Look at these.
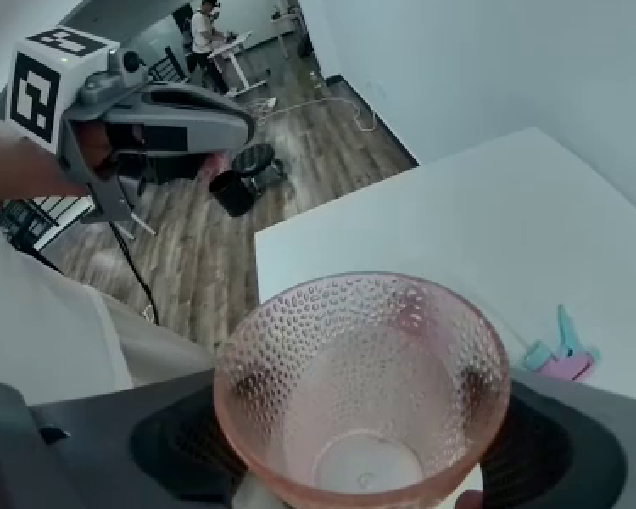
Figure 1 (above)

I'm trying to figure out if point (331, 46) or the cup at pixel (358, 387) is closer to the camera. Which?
the cup at pixel (358, 387)
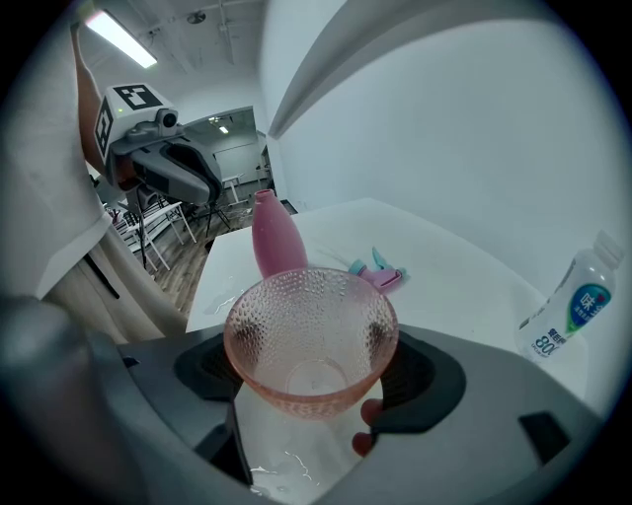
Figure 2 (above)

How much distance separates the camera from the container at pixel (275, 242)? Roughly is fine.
approximately 201 millimetres
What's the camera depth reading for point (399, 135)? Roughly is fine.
approximately 391 millimetres
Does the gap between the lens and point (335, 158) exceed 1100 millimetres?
no
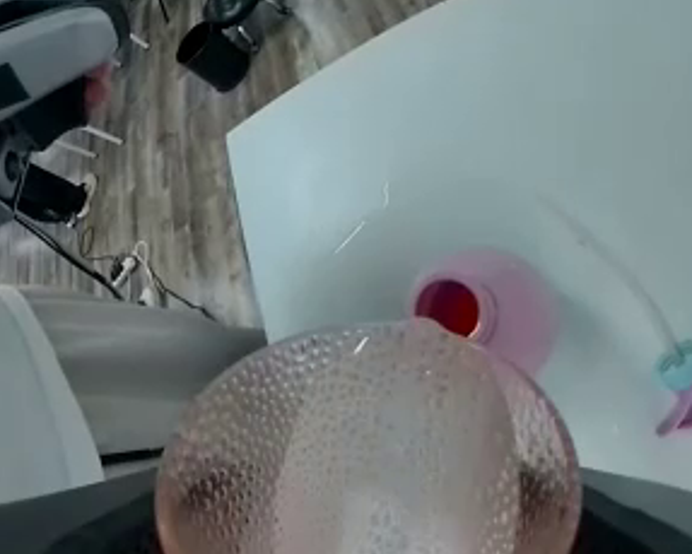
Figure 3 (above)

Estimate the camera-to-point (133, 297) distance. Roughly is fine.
approximately 1696 millimetres
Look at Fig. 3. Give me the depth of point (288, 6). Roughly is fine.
approximately 1566 millimetres
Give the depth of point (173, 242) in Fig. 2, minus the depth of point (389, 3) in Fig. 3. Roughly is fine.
1213 millimetres
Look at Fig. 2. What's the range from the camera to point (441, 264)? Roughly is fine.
approximately 228 millimetres
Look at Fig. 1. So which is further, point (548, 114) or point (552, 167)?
point (548, 114)
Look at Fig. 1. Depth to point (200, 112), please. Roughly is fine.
approximately 162 millimetres
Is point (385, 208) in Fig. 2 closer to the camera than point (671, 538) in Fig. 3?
no
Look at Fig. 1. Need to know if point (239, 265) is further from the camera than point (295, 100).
no
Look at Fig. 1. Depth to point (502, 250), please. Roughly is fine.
approximately 281 millimetres
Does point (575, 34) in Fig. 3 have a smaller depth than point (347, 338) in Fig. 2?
no
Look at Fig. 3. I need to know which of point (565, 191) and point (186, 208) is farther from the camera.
point (186, 208)
